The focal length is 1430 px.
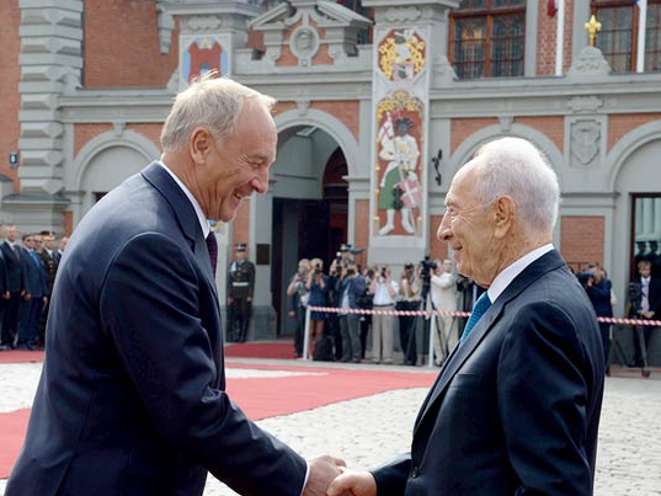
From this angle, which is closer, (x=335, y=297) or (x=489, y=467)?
(x=489, y=467)

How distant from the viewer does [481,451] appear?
366 centimetres

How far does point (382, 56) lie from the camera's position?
24.8m

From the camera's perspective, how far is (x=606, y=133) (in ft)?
75.3

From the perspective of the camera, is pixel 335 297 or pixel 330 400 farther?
pixel 335 297

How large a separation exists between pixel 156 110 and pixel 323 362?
6.86 metres

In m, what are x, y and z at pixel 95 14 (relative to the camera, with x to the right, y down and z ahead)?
(-4.83, -4.81, 29.39)

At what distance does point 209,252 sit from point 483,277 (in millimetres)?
840

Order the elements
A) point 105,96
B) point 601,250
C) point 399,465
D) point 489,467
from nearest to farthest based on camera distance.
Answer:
point 489,467 → point 399,465 → point 601,250 → point 105,96

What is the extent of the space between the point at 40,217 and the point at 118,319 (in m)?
24.5

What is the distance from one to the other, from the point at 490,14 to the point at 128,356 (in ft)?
91.9

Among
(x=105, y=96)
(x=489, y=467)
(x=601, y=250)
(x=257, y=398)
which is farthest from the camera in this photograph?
(x=105, y=96)

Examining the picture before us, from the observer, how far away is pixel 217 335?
4032 millimetres

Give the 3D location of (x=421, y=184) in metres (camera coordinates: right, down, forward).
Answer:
(1.56, -1.09, 24.52)

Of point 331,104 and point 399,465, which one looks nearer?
point 399,465

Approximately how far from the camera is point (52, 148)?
91.5 feet

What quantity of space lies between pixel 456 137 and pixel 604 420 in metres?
10.3

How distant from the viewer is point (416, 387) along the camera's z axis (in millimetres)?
17631

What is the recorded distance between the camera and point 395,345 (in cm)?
2315

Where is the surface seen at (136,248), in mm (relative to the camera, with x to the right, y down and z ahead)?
(-520, 0, 3818)

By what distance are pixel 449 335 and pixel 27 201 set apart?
986cm

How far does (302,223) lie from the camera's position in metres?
28.8

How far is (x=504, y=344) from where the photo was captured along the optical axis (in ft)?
11.9
